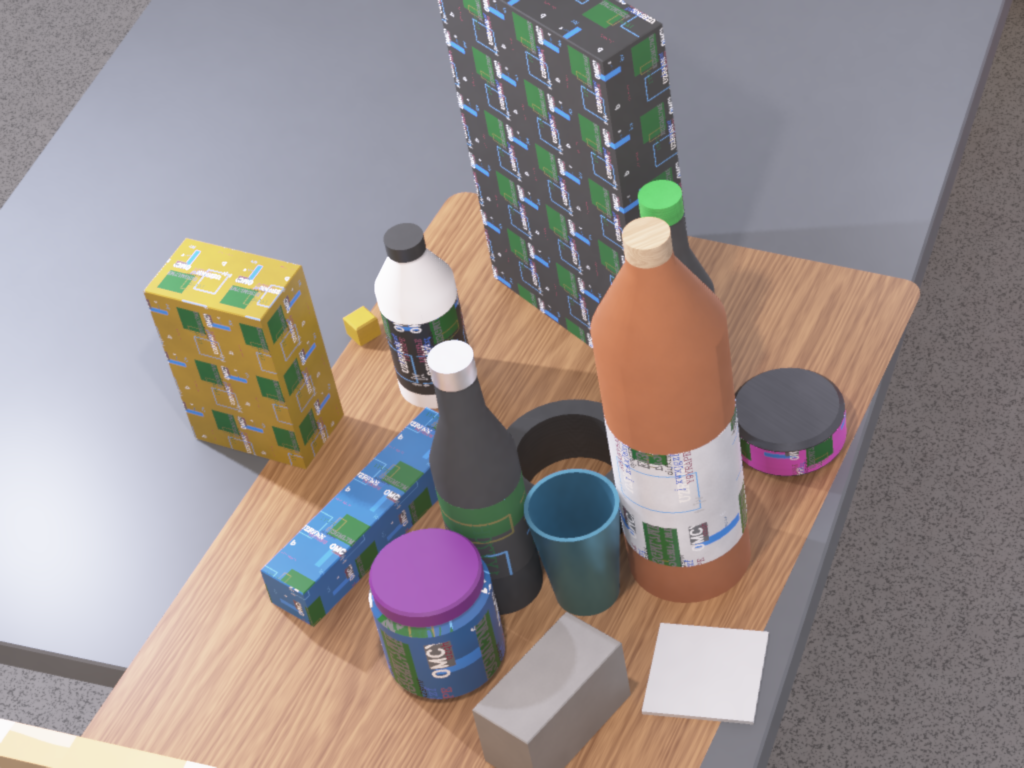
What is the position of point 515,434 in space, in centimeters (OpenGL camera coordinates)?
(0.3, -3.7, -165.8)

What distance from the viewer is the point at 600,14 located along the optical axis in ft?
5.083

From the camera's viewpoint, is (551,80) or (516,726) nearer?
(516,726)

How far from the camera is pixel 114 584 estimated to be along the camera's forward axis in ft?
5.500

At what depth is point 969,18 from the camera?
2001 mm

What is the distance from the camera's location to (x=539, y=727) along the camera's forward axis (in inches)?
57.37

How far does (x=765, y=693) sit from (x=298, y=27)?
2.963 feet

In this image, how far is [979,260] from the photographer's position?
2697 millimetres

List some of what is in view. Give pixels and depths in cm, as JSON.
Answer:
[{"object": "cup", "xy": [582, 559], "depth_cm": 153.6}, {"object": "can", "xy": [790, 421], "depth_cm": 164.6}]

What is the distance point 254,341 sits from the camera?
163.8 centimetres

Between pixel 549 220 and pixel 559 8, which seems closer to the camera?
pixel 559 8

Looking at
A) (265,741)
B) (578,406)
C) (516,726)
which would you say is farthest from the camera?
(578,406)

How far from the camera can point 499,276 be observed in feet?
6.042

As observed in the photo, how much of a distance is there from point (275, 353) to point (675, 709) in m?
0.393

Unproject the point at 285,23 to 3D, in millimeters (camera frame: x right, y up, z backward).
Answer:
(-215, 343, -2145)

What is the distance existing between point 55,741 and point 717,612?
0.593 m

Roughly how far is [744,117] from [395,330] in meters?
0.424

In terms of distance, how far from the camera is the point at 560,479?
61.62 inches
